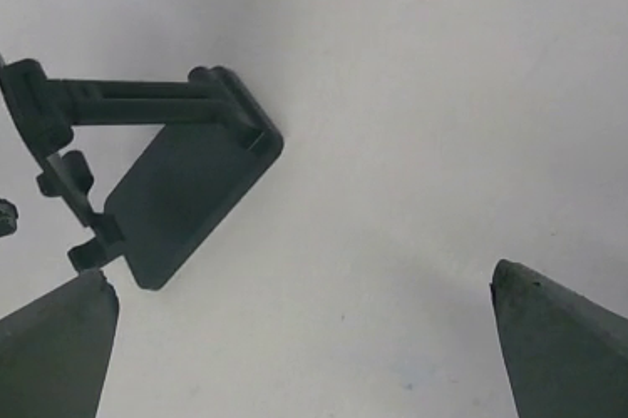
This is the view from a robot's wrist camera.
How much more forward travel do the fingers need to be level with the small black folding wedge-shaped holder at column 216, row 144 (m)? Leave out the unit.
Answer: 0.161
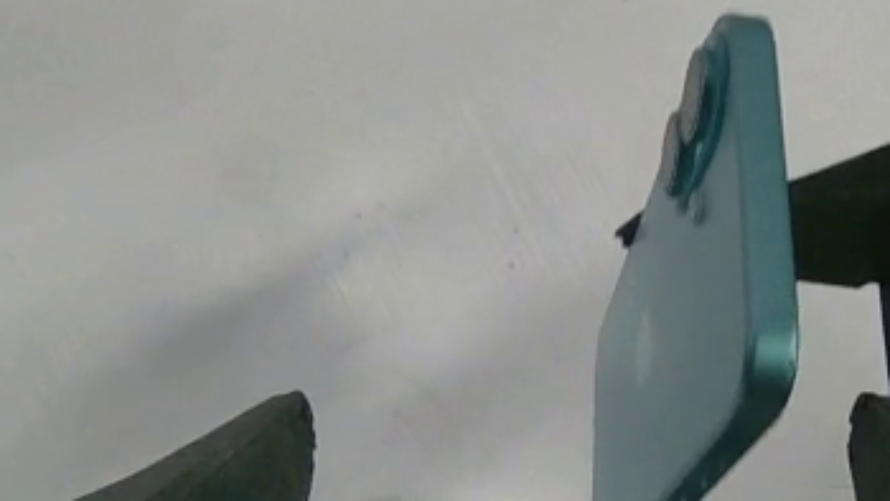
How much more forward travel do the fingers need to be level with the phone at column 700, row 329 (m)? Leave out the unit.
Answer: 0.019
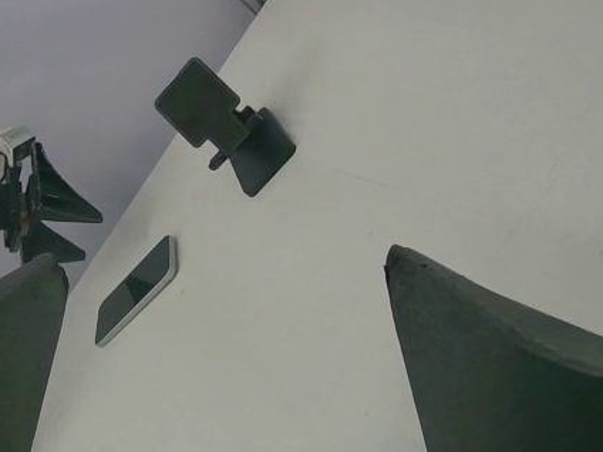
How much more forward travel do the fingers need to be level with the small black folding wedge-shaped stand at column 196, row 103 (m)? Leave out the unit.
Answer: 0.341
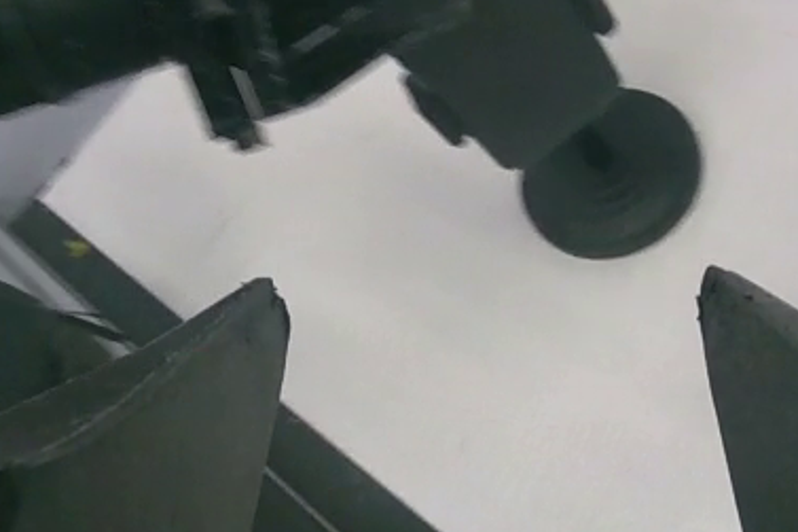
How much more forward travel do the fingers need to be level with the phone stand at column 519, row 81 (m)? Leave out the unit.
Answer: 0.175
